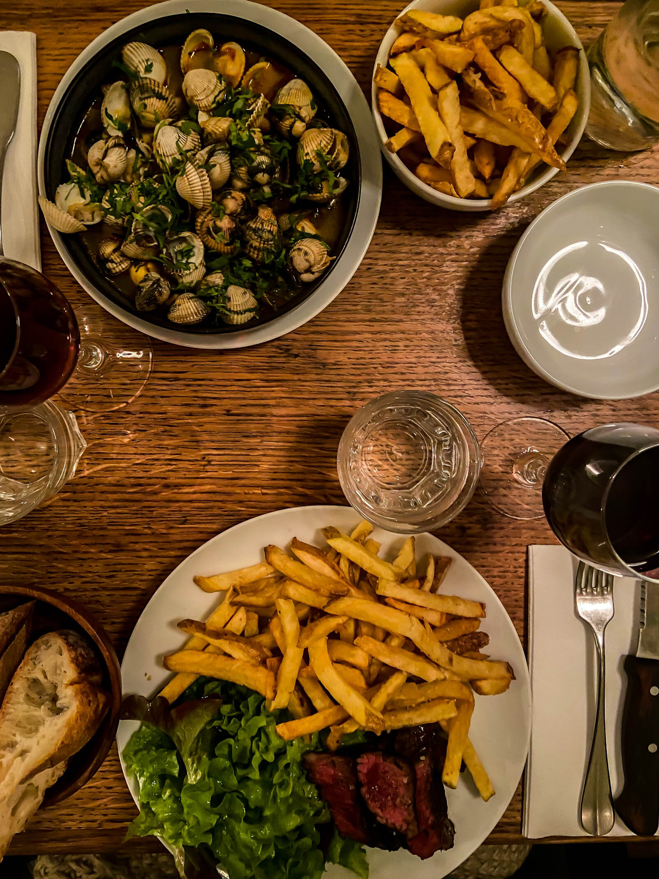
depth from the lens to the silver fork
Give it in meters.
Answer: Roughly 0.516 meters.
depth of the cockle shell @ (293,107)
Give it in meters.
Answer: Roughly 0.470 meters.
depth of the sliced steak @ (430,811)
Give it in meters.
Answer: Roughly 0.475 meters.
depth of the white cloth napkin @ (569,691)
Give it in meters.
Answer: Roughly 0.524 meters.
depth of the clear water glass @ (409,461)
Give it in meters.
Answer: Roughly 0.528 meters.
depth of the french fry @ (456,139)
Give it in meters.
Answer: Roughly 0.455 meters.
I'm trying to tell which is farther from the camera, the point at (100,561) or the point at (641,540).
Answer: The point at (100,561).
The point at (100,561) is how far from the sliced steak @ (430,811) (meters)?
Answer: Roughly 0.269 meters.
